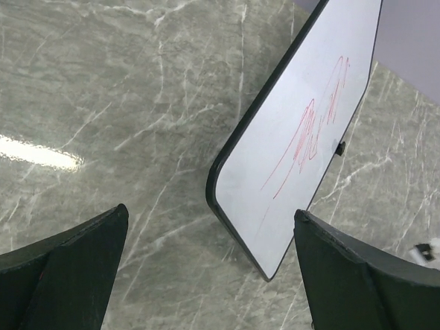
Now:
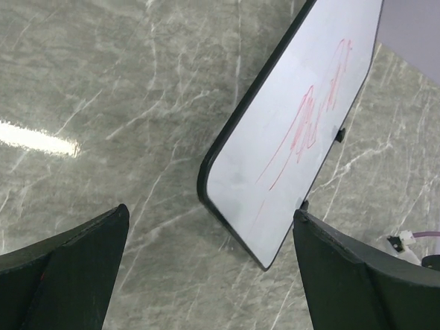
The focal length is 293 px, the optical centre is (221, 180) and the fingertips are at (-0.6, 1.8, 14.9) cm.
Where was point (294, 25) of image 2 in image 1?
[295, 43]
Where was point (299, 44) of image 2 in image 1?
[299, 61]
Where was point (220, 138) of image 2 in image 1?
[228, 145]
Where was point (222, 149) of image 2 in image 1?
[229, 155]
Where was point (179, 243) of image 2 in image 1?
[183, 253]
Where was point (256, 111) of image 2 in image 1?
[260, 122]
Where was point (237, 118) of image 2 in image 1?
[244, 126]
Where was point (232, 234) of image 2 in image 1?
[237, 240]
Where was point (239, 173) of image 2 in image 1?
[245, 179]
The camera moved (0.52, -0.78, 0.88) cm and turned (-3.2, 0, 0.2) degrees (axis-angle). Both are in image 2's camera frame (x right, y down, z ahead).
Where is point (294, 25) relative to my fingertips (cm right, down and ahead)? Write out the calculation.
Match in image 1: (295, 43)
Lens distortion: small
Corrected for the turn = (295, 43) rotated by (3.2, 0, -0.2) degrees = (297, 22)
Disparity in x = 297 - 294 = 3 px, too small to triangulate
Depth ≈ 21.6 cm
Right of the camera ≈ 5.4 cm
Down from the camera ≈ -11.6 cm
From the fingertips = (right, down, depth) - fingertips = (5.4, -11.6, 21.6) - (-0.6, 1.8, 14.9) = (6.0, -13.4, 6.7) cm
Between the fingers? no
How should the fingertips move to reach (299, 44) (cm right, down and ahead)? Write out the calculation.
Match in image 1: (299, 61)
Lens distortion: small
Corrected for the turn = (299, 61) rotated by (3.2, 0, -0.2) degrees = (300, 41)
Disparity in y = 41 - 44 = -3 px, too small to triangulate
Depth ≈ 22.9 cm
Right of the camera ≈ 6.2 cm
Down from the camera ≈ -10.8 cm
From the fingertips = (right, down, depth) - fingertips = (6.2, -10.8, 22.9) - (-0.6, 1.8, 14.9) = (6.8, -12.6, 8.0) cm
Between the fingers? no
